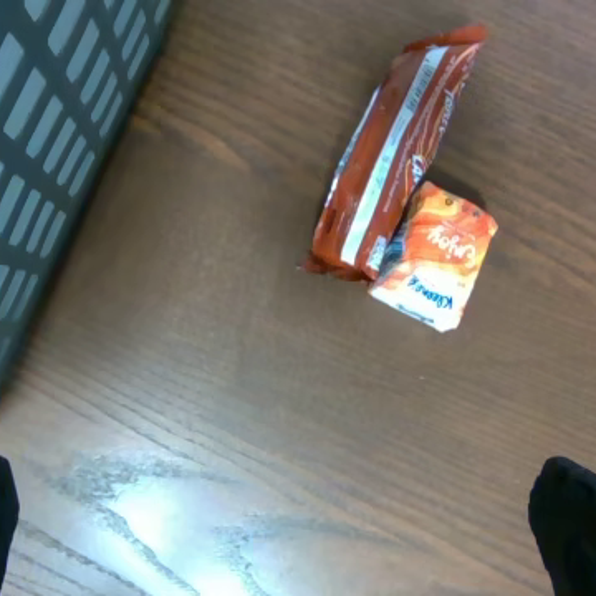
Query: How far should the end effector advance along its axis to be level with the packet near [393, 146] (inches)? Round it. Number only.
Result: 10
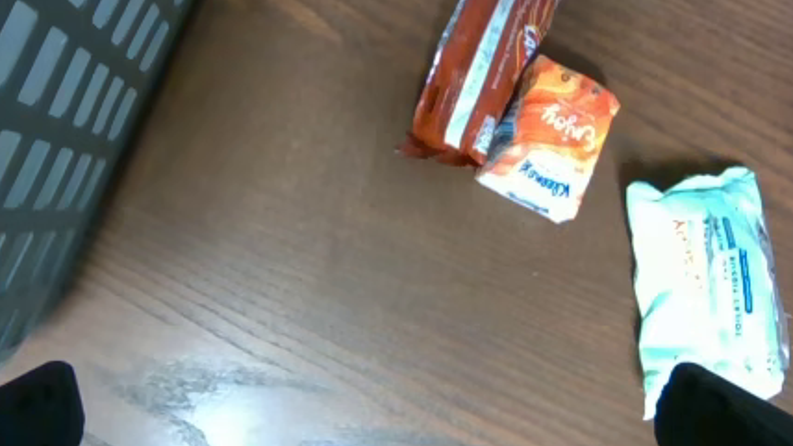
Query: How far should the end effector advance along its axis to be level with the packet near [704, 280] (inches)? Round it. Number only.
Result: 7
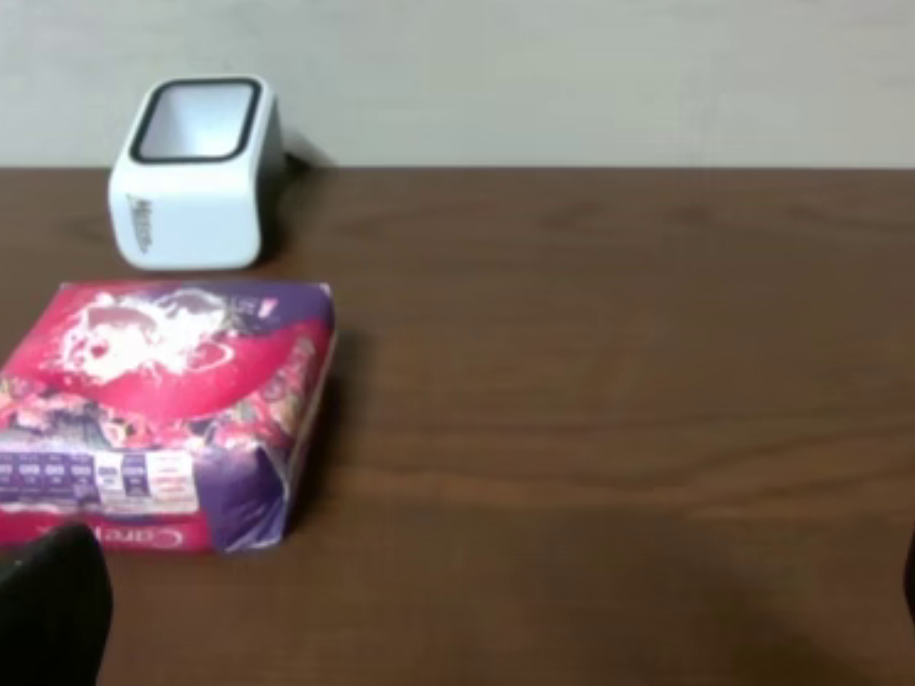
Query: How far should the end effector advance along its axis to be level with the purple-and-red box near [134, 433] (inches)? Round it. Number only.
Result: 6
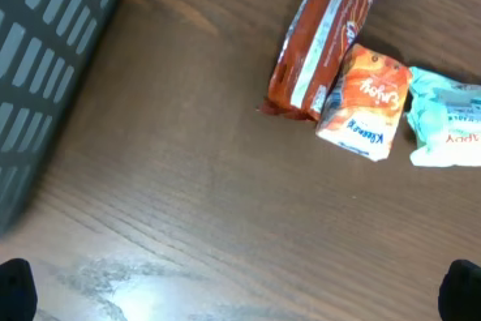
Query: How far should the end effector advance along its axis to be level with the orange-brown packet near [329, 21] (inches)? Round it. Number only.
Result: 10
